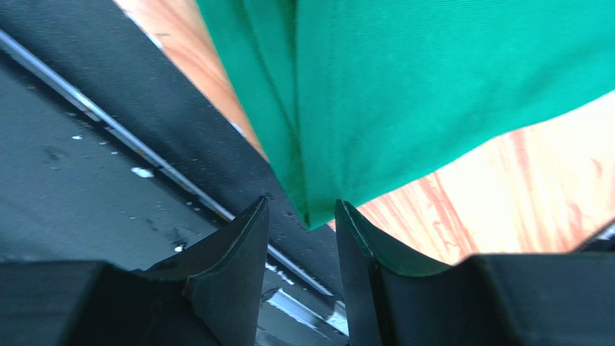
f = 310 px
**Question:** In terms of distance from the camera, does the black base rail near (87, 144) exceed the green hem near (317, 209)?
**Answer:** No.

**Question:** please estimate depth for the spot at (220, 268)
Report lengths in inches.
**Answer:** Roughly 2.7 in from the viewpoint.

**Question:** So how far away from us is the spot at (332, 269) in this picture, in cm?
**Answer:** 21.0 cm or so.

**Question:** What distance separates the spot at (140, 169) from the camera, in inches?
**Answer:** About 4.9 in.

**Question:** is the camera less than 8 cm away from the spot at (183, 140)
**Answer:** No.

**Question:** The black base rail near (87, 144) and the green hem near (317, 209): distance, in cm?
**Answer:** Straight line: 10.0 cm.

